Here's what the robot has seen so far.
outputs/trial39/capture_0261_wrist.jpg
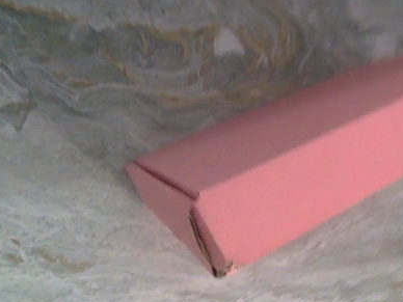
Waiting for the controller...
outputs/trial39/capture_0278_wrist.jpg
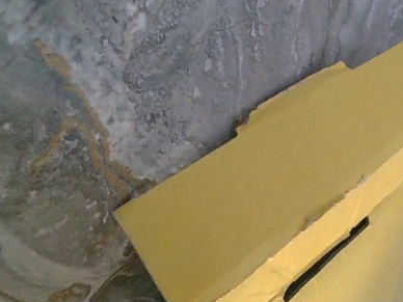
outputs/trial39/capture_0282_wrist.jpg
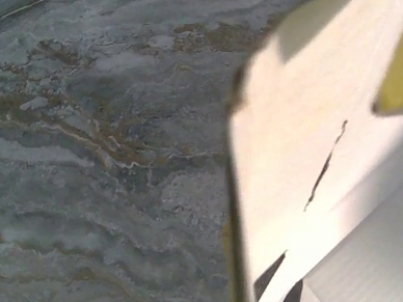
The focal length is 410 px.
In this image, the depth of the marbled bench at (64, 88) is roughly 27.6 cm.
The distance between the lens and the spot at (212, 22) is 30.7 cm.
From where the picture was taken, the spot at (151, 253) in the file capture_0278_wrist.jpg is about 9.0 cm away.
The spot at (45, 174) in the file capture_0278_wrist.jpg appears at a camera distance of 7.7 cm.
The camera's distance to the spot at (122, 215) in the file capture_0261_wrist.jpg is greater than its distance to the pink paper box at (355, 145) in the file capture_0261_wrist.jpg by 10.9 cm.
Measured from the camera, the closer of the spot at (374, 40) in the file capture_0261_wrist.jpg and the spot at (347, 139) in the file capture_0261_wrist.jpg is the spot at (347, 139) in the file capture_0261_wrist.jpg.
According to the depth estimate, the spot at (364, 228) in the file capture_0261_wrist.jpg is 31.7 cm from the camera.
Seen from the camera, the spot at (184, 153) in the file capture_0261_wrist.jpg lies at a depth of 21.2 cm.
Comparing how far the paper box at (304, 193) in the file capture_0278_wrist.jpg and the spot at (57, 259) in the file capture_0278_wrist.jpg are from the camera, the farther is the paper box at (304, 193) in the file capture_0278_wrist.jpg.
